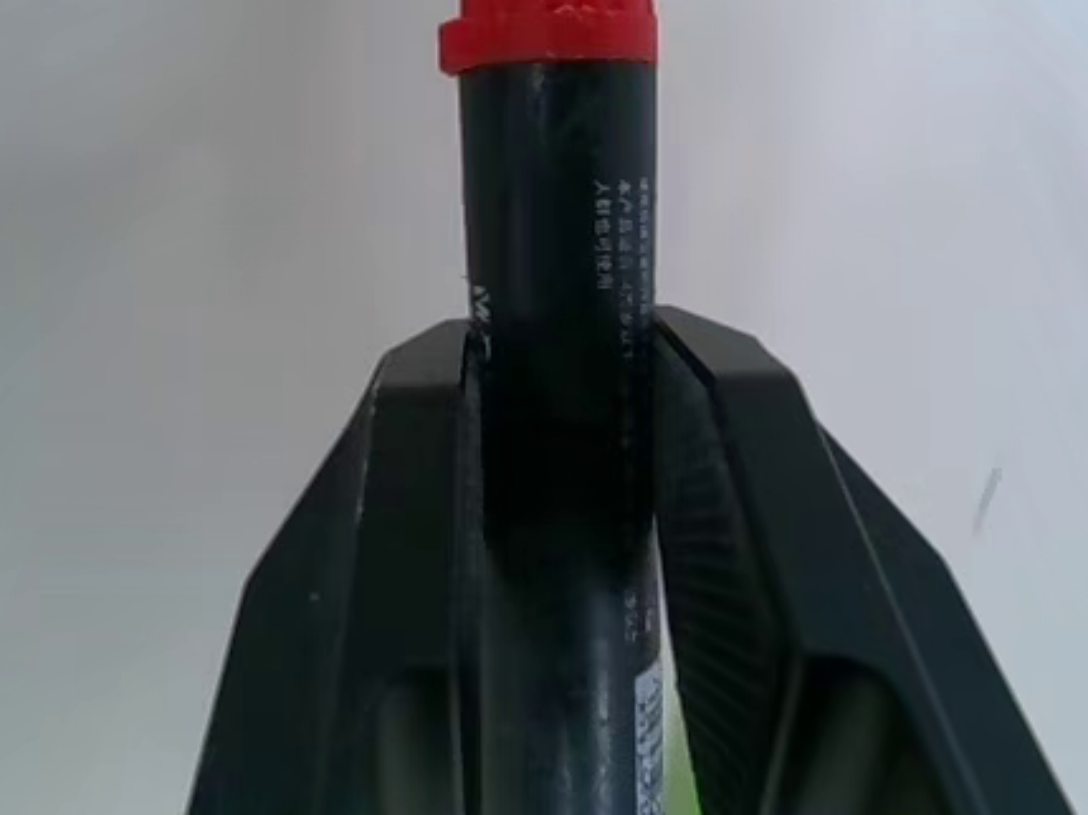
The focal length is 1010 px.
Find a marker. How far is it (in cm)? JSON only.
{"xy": [552, 39], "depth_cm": 8.3}
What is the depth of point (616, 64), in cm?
8.5
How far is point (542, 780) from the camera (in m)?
0.089
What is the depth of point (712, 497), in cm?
7.1
